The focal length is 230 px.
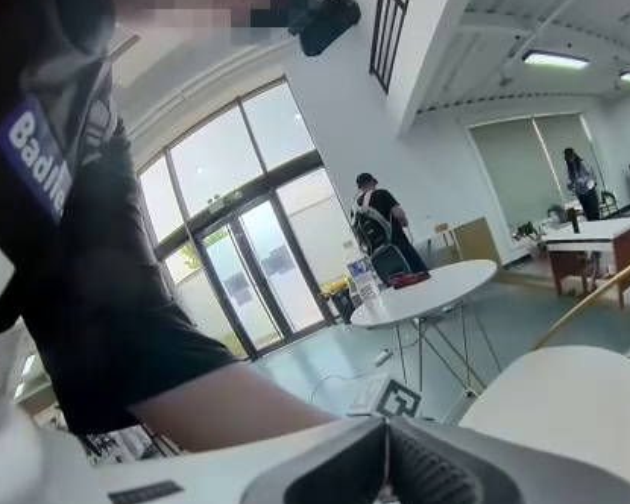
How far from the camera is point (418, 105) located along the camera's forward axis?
2.566 metres

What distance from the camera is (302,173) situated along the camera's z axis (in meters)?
3.833

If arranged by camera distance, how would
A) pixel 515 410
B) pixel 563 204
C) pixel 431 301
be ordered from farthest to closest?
pixel 563 204, pixel 431 301, pixel 515 410

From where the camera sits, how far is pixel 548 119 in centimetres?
307.8

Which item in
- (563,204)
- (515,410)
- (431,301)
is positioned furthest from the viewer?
(563,204)

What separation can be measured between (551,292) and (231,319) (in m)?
4.454

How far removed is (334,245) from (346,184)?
954 millimetres

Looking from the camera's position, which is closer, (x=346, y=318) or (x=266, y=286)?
(x=346, y=318)

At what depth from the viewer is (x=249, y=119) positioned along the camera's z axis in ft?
13.453

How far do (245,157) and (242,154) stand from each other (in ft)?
0.298

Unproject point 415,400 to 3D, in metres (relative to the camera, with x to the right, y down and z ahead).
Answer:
(0.123, 0.191, 0.236)

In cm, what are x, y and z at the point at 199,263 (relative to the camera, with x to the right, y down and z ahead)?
(-206.0, 14.2, 416.1)

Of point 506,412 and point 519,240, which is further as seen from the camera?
point 519,240

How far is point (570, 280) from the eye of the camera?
1.095 meters

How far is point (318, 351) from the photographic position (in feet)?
9.120

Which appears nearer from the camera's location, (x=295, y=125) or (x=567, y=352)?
(x=567, y=352)

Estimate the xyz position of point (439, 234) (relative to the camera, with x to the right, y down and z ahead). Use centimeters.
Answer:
(159.6, -28.7, 274.5)

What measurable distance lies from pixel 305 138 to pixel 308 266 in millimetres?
2110

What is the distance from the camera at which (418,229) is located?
9.391 ft

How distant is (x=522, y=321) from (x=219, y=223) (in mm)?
4356

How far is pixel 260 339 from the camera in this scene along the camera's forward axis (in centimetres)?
392.4

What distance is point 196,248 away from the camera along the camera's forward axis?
162.11 inches

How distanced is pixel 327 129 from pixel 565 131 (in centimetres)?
502.8
